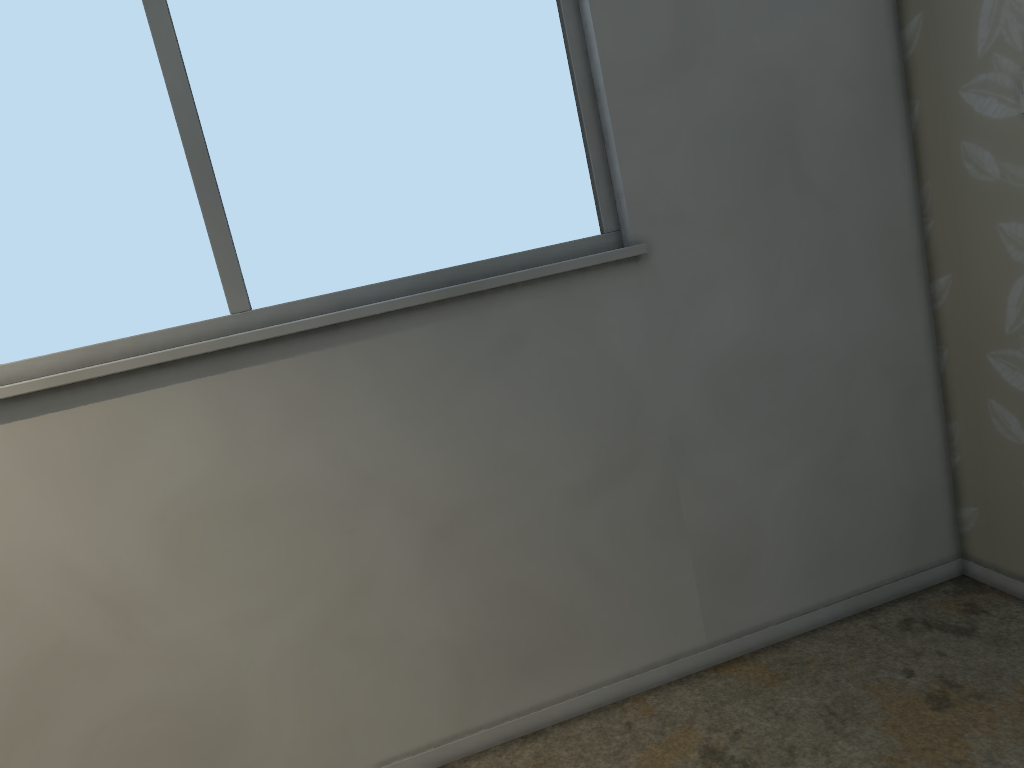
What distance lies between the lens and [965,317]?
5.977ft

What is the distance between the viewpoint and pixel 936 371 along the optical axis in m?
1.942

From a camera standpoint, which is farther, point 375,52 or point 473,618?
point 473,618

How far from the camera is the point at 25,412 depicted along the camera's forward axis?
1.420 metres

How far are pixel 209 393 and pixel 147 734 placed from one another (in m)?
0.754

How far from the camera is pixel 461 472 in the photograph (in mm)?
1651

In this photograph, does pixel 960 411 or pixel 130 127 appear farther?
pixel 960 411

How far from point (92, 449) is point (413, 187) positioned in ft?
2.869

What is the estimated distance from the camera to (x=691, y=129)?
66.69 inches

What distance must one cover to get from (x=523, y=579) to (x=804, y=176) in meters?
1.210

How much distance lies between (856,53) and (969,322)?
73.2 cm

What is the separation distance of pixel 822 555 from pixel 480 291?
1.164 metres

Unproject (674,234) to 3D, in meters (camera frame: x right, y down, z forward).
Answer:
(0.389, -0.358, 1.713)

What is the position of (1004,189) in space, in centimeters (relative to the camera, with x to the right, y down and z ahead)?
(112.5, -44.4, 163.5)

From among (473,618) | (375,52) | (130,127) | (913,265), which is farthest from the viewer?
(913,265)

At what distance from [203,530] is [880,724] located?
1.509 m

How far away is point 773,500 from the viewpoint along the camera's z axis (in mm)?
1862

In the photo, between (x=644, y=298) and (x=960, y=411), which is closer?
(x=644, y=298)

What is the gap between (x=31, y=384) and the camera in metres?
1.391

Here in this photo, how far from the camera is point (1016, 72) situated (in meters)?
1.542

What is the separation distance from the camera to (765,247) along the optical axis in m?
1.775

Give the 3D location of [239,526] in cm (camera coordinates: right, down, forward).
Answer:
(-58.8, 30.7, 154.4)

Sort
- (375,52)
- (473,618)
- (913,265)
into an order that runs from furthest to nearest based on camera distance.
(913,265)
(473,618)
(375,52)
